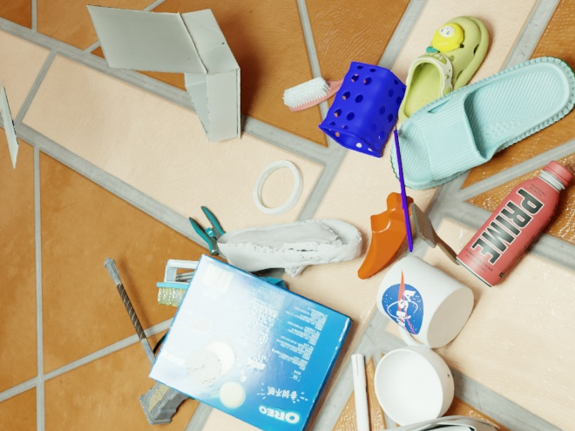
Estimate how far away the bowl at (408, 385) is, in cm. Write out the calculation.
Edge pixels: (374, 385), (454, 385)
Physical size ~ 10.4 cm
Apparent size = 454 - 374 = 80 px
Focal length ~ 800 px
Depth = focal length * physical size / apparent size = 800 * 10.4 / 80 = 104.0 cm
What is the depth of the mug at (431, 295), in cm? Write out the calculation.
Edge pixels: (382, 279), (462, 329)
Physical size ~ 12.5 cm
Apparent size = sqrt((462 - 382)**2 + (329 - 279)**2) = 94 px
Depth = focal length * physical size / apparent size = 800 * 12.5 / 94 = 106.4 cm
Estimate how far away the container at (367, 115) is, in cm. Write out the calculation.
Edge pixels: (381, 66), (347, 148)
Physical size ~ 13.4 cm
Apparent size = sqrt((381 - 347)**2 + (148 - 66)**2) = 89 px
Depth = focal length * physical size / apparent size = 800 * 13.4 / 89 = 120.4 cm
